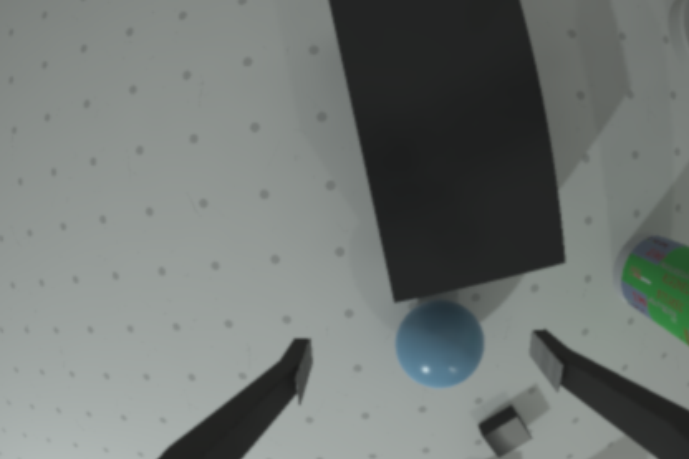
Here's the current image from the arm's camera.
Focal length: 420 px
side offset from the fingertips to the ball (m): right by 0.023
the box at (x=451, y=130) position wrt fingertips (m): right by 0.022 / up by 0.093 / forward by 0.076
TCP correction for the block at (x=504, y=431) (m): right by 0.096 / down by 0.160
the block at (x=504, y=431) approach depth from the gripper tips (m): 0.144
the spot at (x=630, y=312) lateral offset from jaws (m): right by 0.217
the ball distance along gripper axis (m): 0.096
planar end effector move to the spot at (x=221, y=217) (m): left by 0.141 / up by 0.032
the spot at (x=630, y=312) camera depth (m): 0.333
